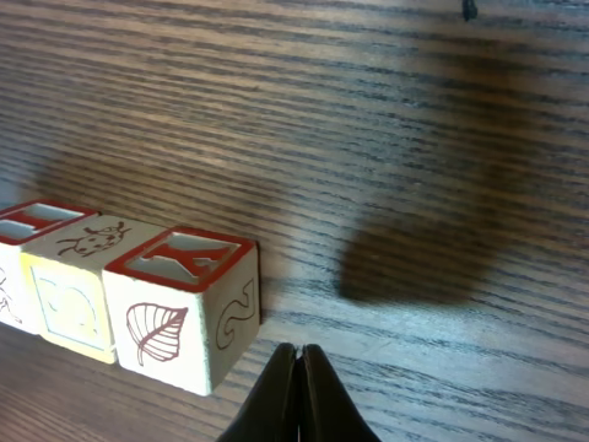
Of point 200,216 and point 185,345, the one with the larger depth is point 200,216.
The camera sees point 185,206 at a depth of 11.9cm.
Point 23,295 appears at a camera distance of 11.4cm.
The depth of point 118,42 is 10.8cm.
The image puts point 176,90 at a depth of 10.6cm.
